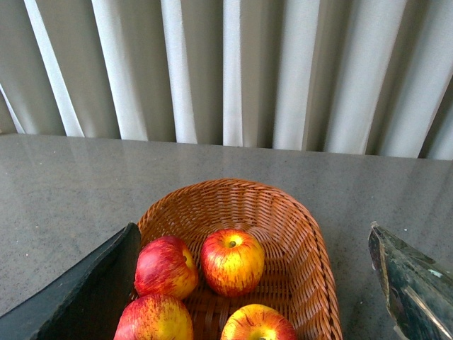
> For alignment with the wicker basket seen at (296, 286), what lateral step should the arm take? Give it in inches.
2.8 inches to the right
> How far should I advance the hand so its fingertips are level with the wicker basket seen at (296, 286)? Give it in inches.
5.4 inches
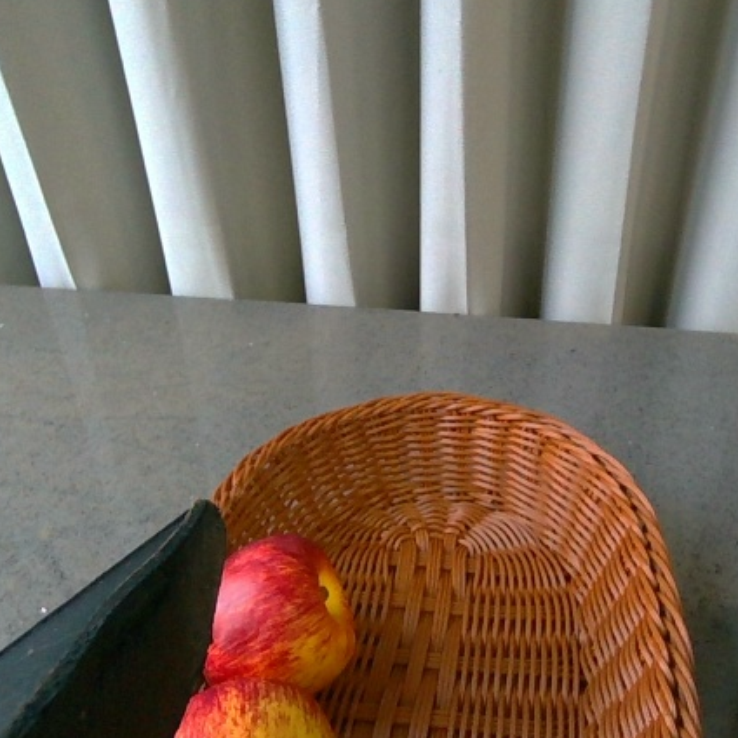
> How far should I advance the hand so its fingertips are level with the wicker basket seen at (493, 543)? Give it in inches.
8.8 inches
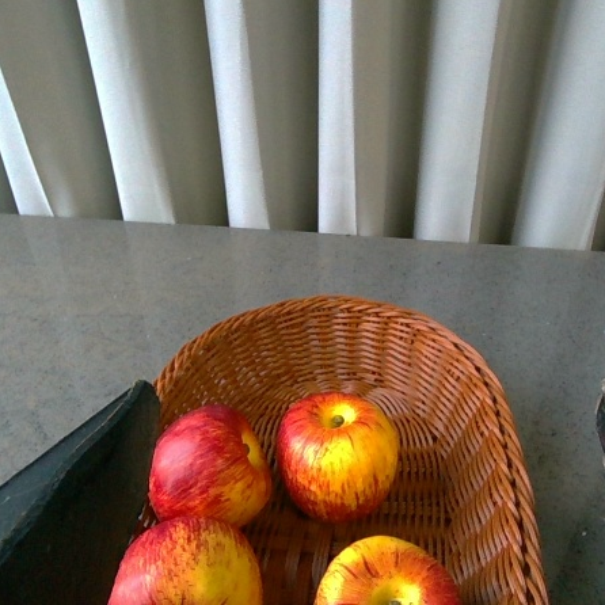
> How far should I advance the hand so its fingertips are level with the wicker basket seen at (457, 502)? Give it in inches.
5.5 inches
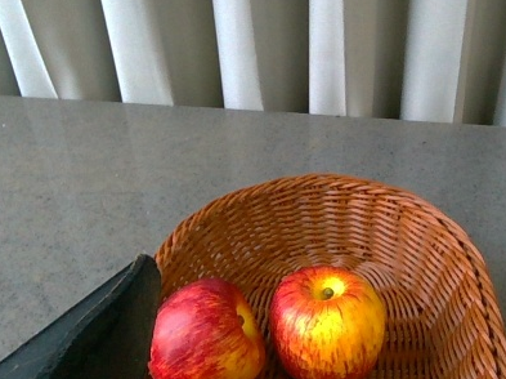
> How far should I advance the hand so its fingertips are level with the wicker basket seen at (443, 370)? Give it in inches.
5.4 inches
